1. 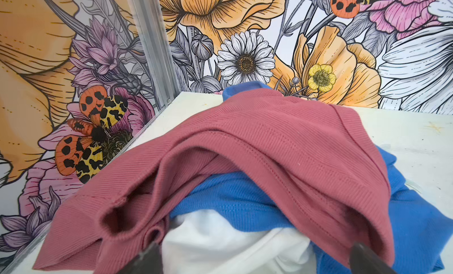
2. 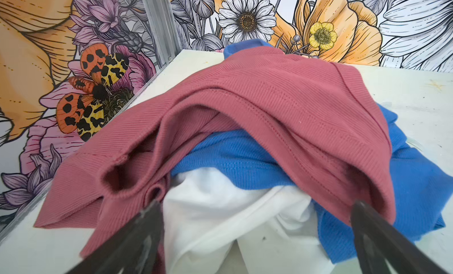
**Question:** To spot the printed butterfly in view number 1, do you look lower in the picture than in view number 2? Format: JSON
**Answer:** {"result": "yes"}

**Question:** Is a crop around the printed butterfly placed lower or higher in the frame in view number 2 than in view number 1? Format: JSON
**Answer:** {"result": "higher"}

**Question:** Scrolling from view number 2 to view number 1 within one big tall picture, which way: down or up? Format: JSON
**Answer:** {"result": "up"}

